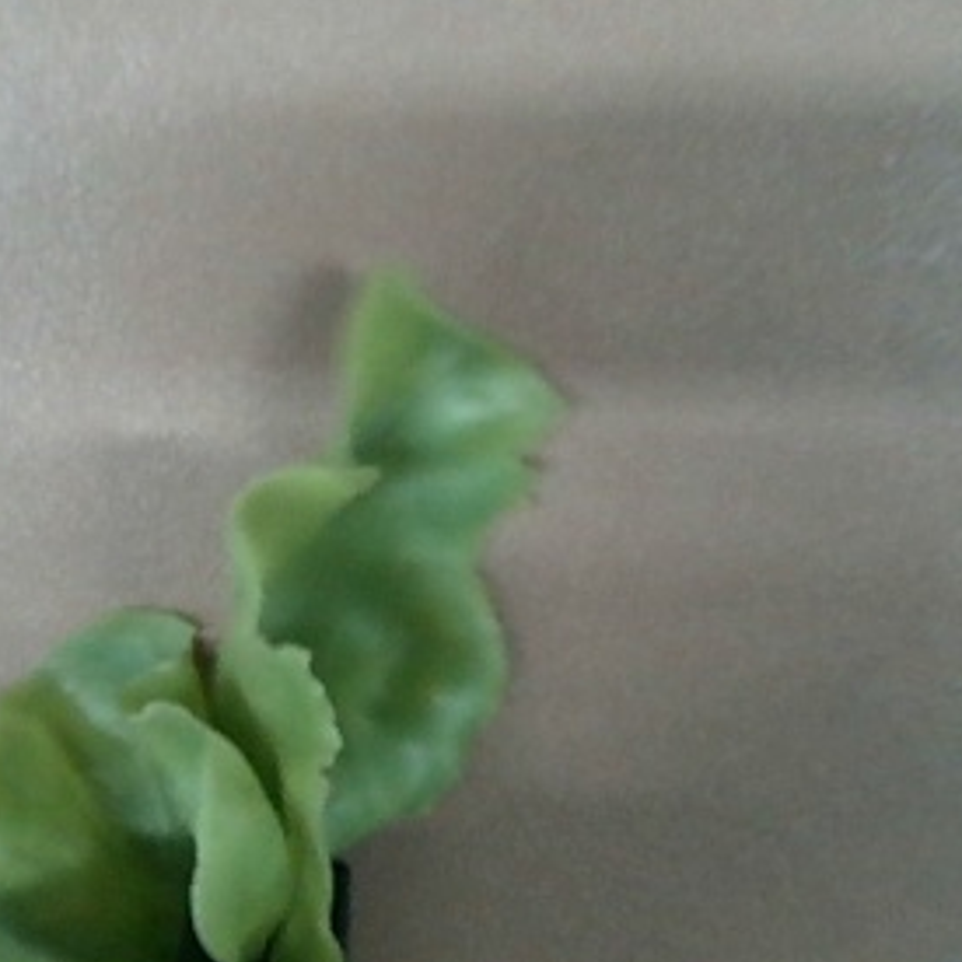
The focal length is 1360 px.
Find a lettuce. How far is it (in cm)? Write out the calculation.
Pixel: (155, 785)
Endpoints: (95, 627), (411, 814)
Apparent size = √((411 − 95)² + (814 − 627)²) = 367 px
Real size ≈ 4.2 cm
Depth = focal length × real size / apparent size = 1360 × 4.2 / 367 = 15.6 cm
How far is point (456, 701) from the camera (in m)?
0.15
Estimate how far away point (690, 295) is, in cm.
15.0
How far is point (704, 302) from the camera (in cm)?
15.0
